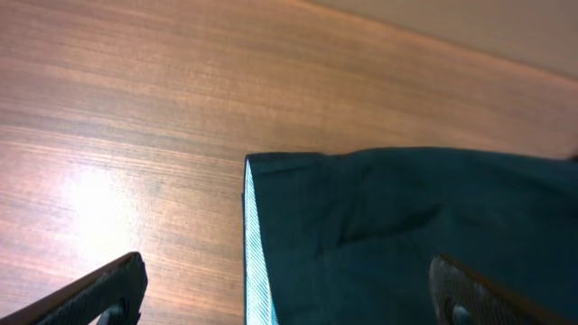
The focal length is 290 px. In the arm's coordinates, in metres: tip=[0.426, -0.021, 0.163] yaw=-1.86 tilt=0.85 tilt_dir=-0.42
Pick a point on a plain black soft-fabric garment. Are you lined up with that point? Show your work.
Plain black soft-fabric garment: at (368, 210)
Spot straight below the gripper: (256, 275)
Error right in the image ≈ 0.107 m
Error up in the image ≈ 0.062 m
Image right, in the arm's axes = (cos(yaw), sin(yaw)) = (cos(-1.86), sin(-1.86)) = (-0.285, -0.958)
Image up, in the arm's axes = (-sin(yaw), cos(yaw)) = (0.958, -0.285)
Move = error right × image right + error up × image up = 0.107 × (-0.285, -0.958) + 0.062 × (0.958, -0.285) = (0.029, -0.120) m
Goal = tip + move = (0.426, -0.021) + (0.029, -0.120) = (0.455, -0.141) m
Length of the move = √(0.029² + (-0.120)²) = 0.123 m
Lined up (within 0.02 m)? 0.123 ≥ 0.02, so no
